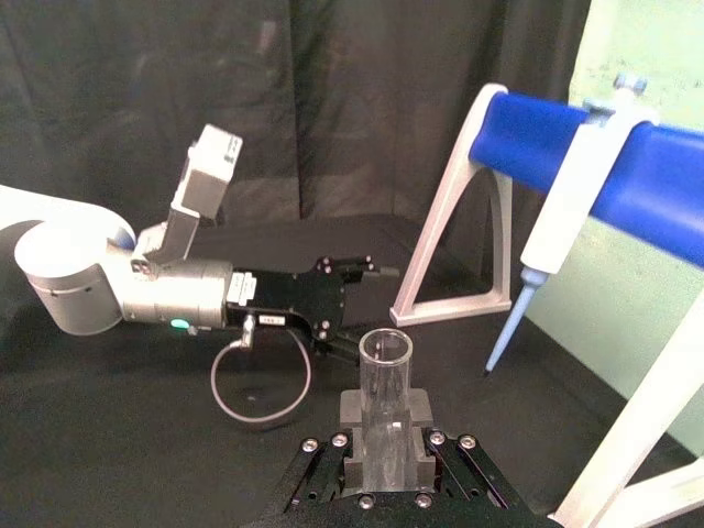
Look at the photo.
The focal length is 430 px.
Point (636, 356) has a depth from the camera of 74.4 centimetres.
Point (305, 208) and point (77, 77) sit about 39.7 centimetres from each other.
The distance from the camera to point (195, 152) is 25.1 centimetres.
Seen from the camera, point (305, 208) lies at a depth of 81.1 centimetres.
